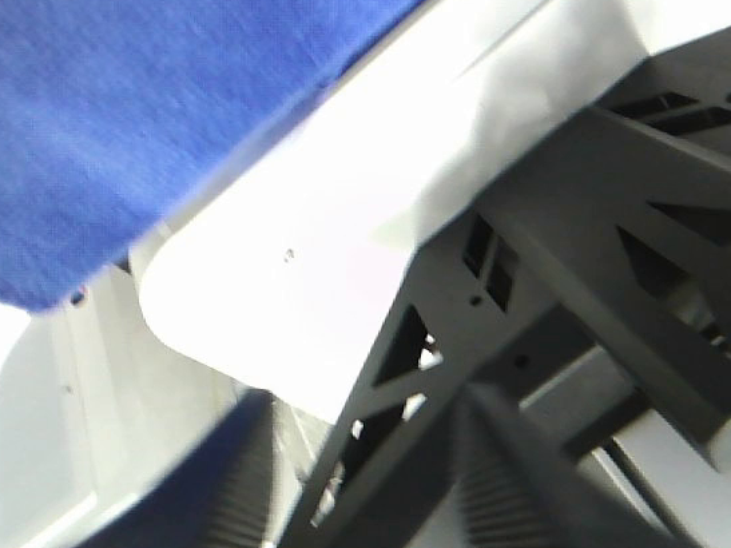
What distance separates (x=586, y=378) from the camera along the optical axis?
0.966 ft

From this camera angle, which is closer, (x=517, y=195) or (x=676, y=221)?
(x=676, y=221)

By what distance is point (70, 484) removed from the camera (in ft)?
2.426

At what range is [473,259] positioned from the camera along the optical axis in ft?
1.144

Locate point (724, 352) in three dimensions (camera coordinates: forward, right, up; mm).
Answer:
(221, 119, -26)

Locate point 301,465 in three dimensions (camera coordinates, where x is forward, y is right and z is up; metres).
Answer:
(1.092, -0.105, -0.315)

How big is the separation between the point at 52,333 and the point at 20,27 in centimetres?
88.1

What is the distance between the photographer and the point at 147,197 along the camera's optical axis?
127 mm

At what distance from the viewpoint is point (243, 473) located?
9.1cm

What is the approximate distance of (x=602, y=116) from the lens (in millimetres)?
343

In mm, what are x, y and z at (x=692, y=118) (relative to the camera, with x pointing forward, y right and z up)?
(314, 155, 74)

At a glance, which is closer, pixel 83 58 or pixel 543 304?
pixel 83 58

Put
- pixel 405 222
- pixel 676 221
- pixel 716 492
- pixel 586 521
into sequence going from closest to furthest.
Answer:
pixel 586 521 < pixel 676 221 < pixel 716 492 < pixel 405 222

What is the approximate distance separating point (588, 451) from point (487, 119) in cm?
18.0

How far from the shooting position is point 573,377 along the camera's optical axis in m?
0.287

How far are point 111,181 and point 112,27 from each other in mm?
32

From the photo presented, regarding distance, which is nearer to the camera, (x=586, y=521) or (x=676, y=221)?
(x=586, y=521)

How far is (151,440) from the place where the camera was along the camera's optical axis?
2.726 ft

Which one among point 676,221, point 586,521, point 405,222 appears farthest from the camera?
point 405,222

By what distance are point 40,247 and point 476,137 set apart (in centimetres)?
27.5

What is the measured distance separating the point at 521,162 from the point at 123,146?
0.923 feet

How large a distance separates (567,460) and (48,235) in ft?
0.317

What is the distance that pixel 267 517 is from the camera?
0.359 feet
